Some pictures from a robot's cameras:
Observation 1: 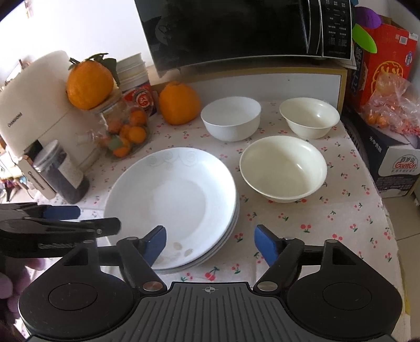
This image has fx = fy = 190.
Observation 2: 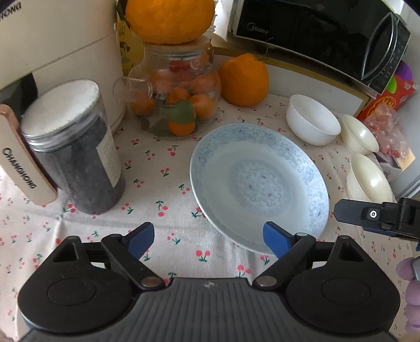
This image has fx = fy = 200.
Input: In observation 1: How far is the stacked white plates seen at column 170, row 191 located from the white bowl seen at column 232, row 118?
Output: In the real scene, the stacked white plates seen at column 170, row 191 and the white bowl seen at column 232, row 118 are separated by 208 millimeters, point to point.
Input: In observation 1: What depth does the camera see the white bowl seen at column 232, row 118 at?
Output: Relative to the camera, the white bowl seen at column 232, row 118 sits at a depth of 385 millimeters.
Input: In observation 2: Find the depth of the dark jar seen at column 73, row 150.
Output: Measured from the camera, the dark jar seen at column 73, row 150 is 115 millimeters away.
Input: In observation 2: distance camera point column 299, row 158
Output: From where the picture was taken, point column 299, row 158 is about 253 millimeters away.
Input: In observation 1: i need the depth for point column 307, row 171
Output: The depth at point column 307, row 171 is 252 millimeters.
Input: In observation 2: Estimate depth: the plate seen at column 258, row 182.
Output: Measured from the camera, the plate seen at column 258, row 182 is 236 millimeters away.
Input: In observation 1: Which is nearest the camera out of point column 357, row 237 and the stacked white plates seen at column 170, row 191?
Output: Between the stacked white plates seen at column 170, row 191 and point column 357, row 237, the nearer to the camera turns out to be point column 357, row 237.
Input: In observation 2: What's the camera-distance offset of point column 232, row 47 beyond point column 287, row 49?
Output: Measured from the camera, point column 232, row 47 sits behind point column 287, row 49 by 48 millimeters.
